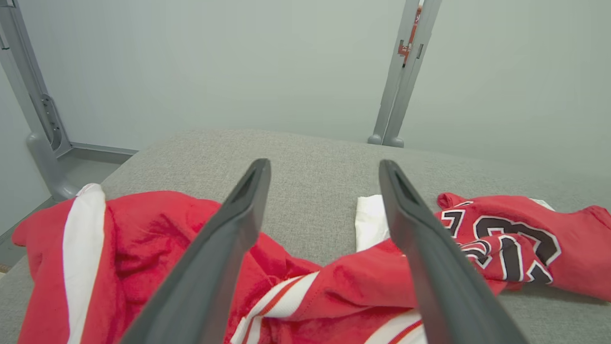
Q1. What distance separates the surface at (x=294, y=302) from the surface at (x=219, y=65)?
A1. 69.5 centimeters.

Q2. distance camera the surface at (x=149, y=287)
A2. 22.0 centimeters.

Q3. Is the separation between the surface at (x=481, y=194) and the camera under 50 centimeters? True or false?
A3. True.

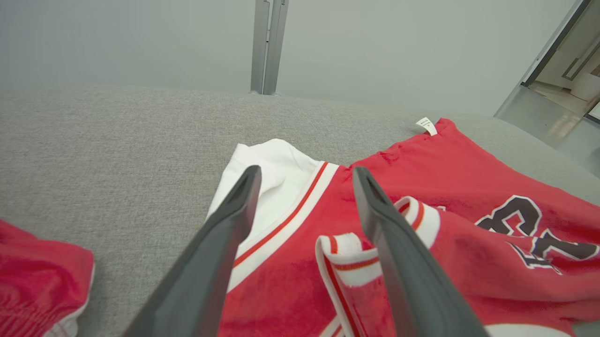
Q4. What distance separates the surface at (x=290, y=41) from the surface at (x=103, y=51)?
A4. 45.3 centimeters.

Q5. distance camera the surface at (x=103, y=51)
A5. 52.0 centimeters.

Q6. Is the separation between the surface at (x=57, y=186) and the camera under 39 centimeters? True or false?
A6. True.

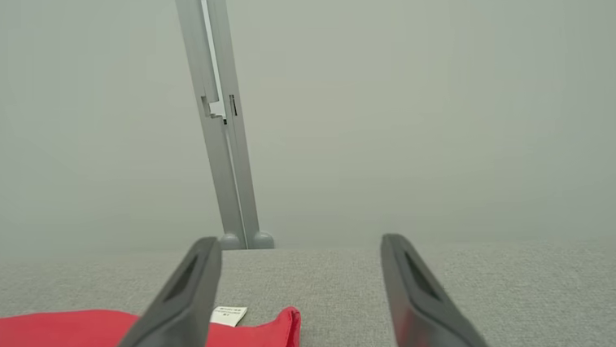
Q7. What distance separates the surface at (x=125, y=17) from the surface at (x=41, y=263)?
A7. 42.2 centimeters.

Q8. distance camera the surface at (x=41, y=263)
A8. 47.2 centimeters.

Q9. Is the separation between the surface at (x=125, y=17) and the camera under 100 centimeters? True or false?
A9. True.

